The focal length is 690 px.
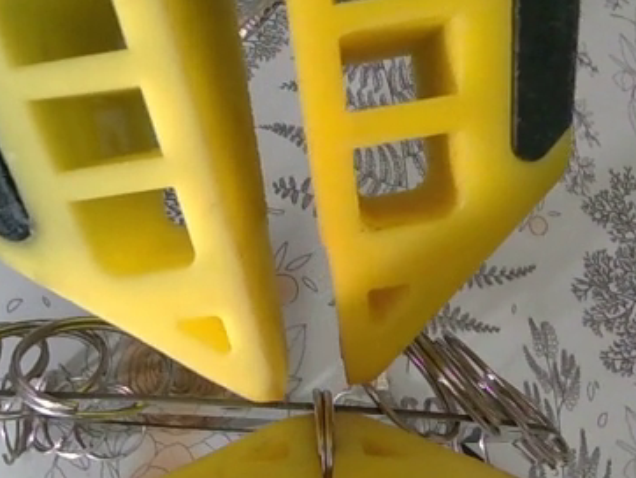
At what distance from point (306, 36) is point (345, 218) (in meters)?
0.02

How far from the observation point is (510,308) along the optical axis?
24.9 cm

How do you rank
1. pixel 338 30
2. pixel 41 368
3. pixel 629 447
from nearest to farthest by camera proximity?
pixel 338 30, pixel 41 368, pixel 629 447

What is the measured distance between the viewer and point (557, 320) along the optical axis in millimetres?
251

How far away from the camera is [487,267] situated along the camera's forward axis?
0.25 metres

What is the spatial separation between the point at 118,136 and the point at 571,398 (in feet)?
0.71

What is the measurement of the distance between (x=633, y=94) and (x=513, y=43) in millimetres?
249

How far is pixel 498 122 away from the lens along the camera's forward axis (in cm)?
6.6

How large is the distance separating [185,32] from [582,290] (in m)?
0.23

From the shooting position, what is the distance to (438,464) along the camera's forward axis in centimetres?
7.7

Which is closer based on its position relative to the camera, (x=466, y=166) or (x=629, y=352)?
(x=466, y=166)

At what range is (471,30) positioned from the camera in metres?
0.06

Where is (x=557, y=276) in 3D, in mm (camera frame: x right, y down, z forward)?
(89, 14, 255)

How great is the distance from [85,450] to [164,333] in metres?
0.15

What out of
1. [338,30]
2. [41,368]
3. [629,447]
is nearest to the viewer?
[338,30]

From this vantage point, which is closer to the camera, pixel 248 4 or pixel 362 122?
pixel 362 122

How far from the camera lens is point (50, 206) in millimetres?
68

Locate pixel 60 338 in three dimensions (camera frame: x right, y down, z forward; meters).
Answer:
(-0.080, 0.031, 0.216)

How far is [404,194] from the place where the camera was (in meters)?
0.08

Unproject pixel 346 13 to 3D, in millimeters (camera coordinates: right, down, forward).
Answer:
(3, -20, 60)

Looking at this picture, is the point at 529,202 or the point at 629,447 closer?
the point at 529,202

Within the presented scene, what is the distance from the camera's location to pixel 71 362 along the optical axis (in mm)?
216
